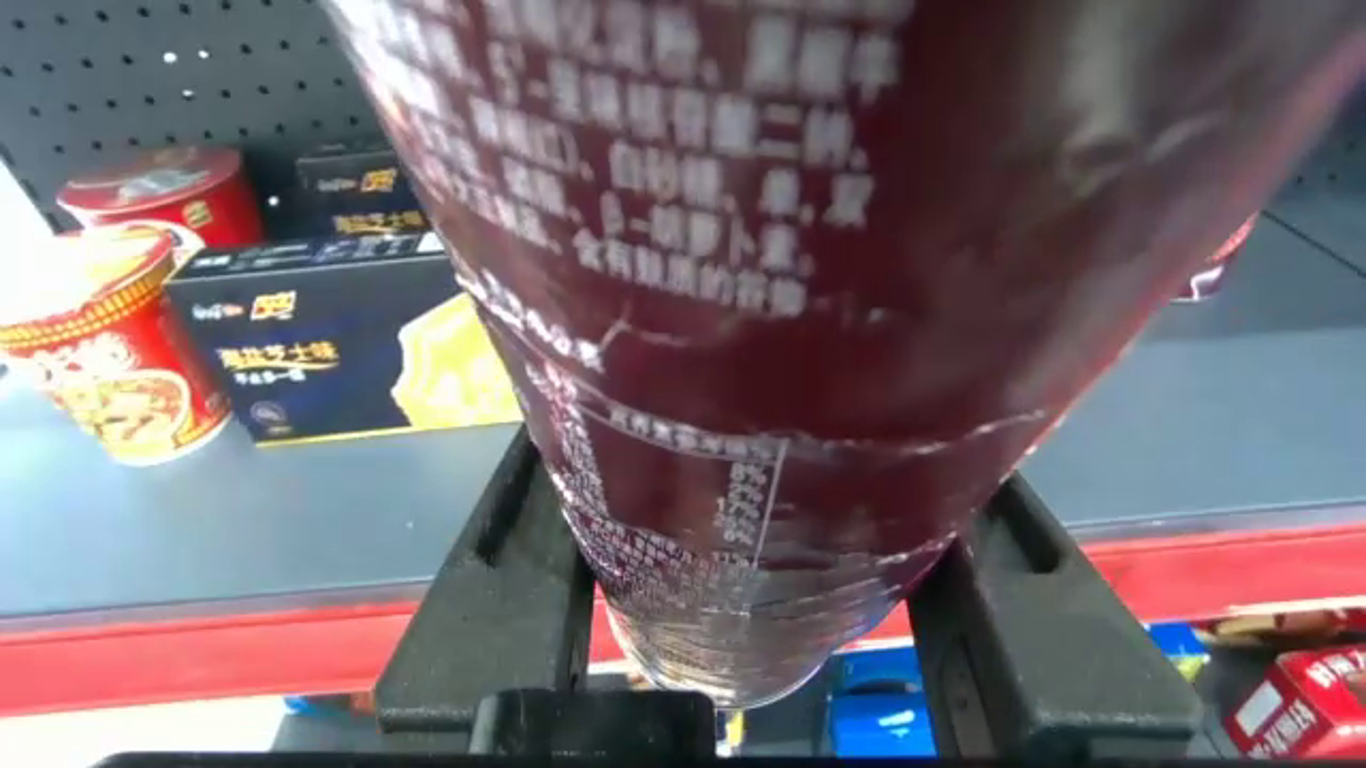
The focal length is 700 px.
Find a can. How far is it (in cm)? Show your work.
Position in the image: (92, 340)
Edge pixels: (68, 235), (143, 464)
Size in the image = √((143 − 68)² + (464 − 235)²) = 241 px
True size ≈ 12.1 cm
Distance from the camera = focal length × true size ÷ size in the image = 700 × 12.1 ÷ 241 = 35.1 cm
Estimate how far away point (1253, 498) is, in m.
0.321
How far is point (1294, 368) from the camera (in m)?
0.392
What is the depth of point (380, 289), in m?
0.319
